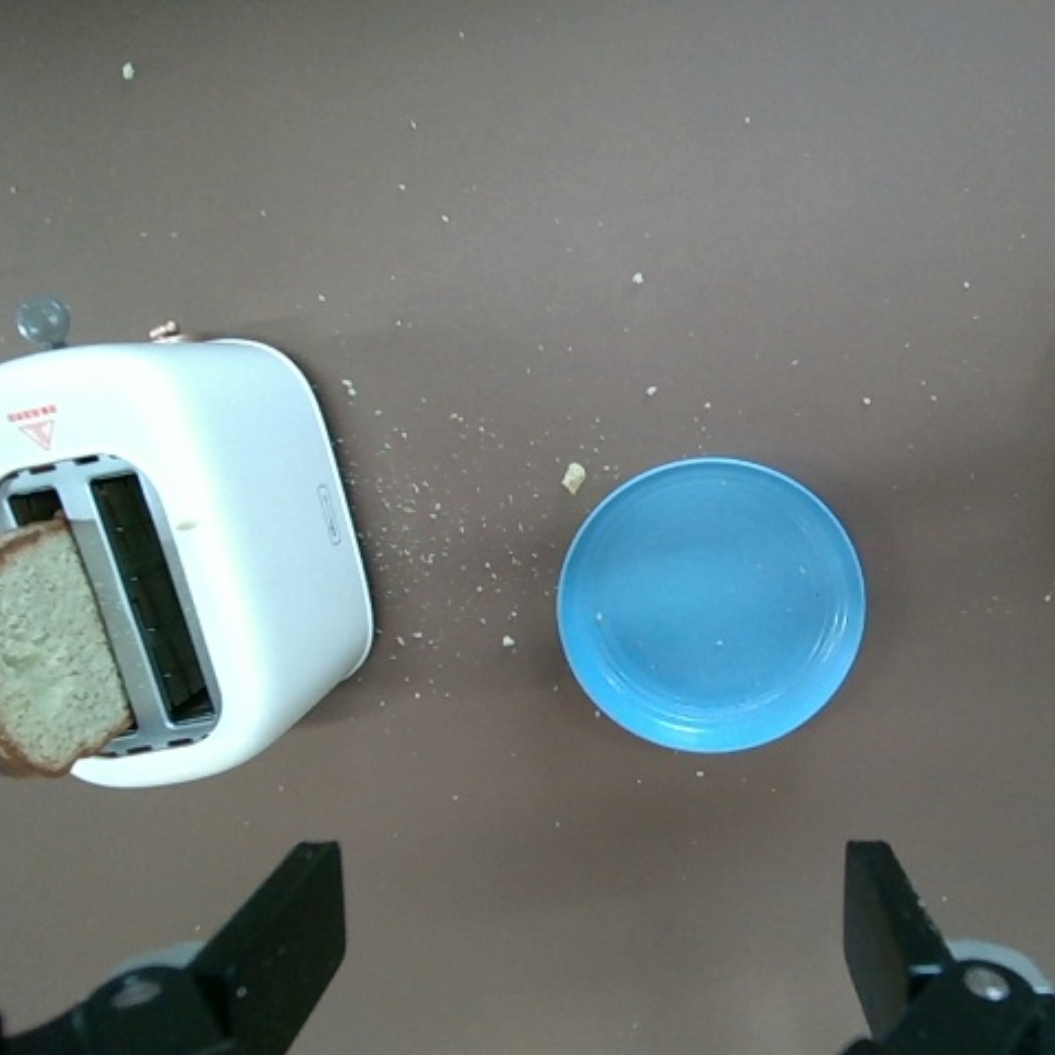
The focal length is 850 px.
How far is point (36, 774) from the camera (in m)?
0.369
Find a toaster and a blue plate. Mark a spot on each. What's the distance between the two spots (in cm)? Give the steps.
Toaster: pixel (183, 456), depth ≈ 39.8 cm
Blue plate: pixel (711, 603), depth ≈ 56.4 cm
Difference in the image plane ≈ 27.2 cm
Depth difference = 56.4 - 39.8 = 16.6 cm
Straight-line distance = sqrt(difference in the image plane^2 + depth difference^2) = sqrt(27.2^2 + 16.6^2) = 31.9 cm
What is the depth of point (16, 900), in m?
0.633
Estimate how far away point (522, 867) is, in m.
0.617
